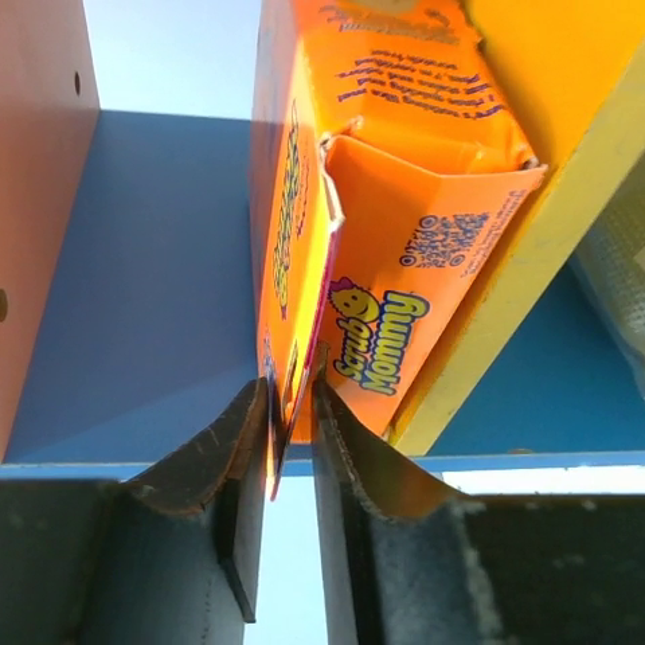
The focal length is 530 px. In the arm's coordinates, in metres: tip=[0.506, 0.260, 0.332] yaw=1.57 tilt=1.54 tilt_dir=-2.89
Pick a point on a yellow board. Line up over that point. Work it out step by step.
Yellow board: pixel (594, 74)
Where the gripper would land: (409, 398)
Gap right in the picture ~ 0.091 m
Gap up in the picture ~ 0.023 m
Picture right, in the arm's axes = (cos(yaw), sin(yaw)) = (cos(1.57), sin(1.57)) = (0.001, 1.000)
Picture up, in the arm's axes = (-sin(yaw), cos(yaw)) = (-1.000, 0.001)
Move = gap right * picture right + gap up * picture up = 0.091 * (0.001, 1.000) + 0.023 * (-1.000, 0.001) = (-0.023, 0.091) m
New position = tip + move = (0.506, 0.260) + (-0.023, 0.091) = (0.483, 0.351) m
Length of the move = sqrt((-0.023)**2 + 0.091**2) = 0.094 m
Lined up before moving (within 0.02 m)? 0.094 >= 0.02, so no
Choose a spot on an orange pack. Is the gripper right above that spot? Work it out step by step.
Orange pack: pixel (394, 164)
Where the gripper would land: (409, 398)
Gap right in the picture ~ 0.077 m, ignoring height (the point only appears left of the landing spot because of the viewpoint)
Gap up in the picture ~ 0.015 m
Picture right, in the arm's axes = (cos(yaw), sin(yaw)) = (cos(1.57), sin(1.57)) = (0.001, 1.000)
Picture up, in the arm's axes = (-sin(yaw), cos(yaw)) = (-1.000, 0.001)
Move = gap right * picture right + gap up * picture up = 0.077 * (0.001, 1.000) + 0.015 * (-1.000, 0.001) = (-0.015, 0.077) m
New position = tip + move = (0.506, 0.260) + (-0.015, 0.077) = (0.491, 0.337) m
Length of the move = sqrt((-0.015)**2 + 0.077**2) = 0.078 m
Lined up (within 0.02 m)? 0.078 >= 0.02, so no
